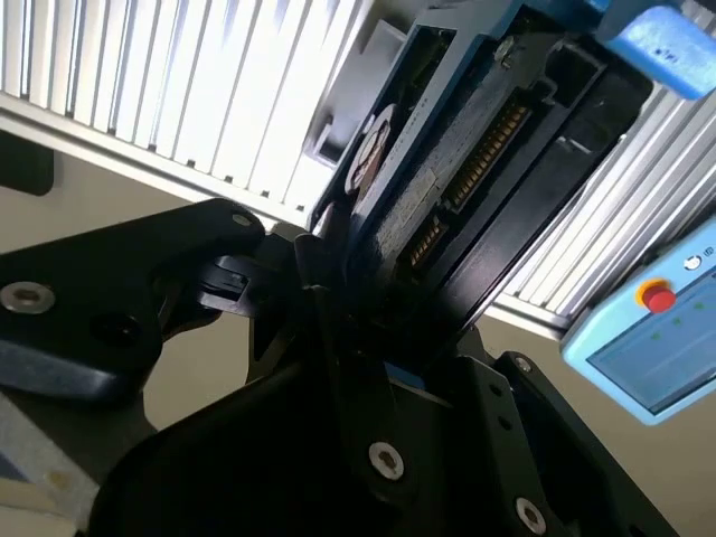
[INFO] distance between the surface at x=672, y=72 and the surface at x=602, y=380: 565 millimeters
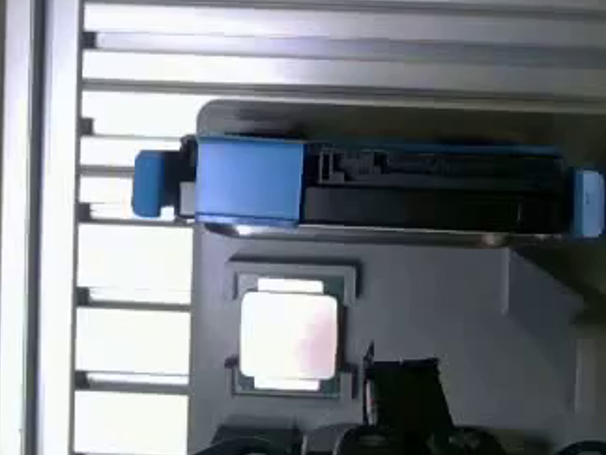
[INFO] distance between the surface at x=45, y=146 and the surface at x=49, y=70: 36 millimeters
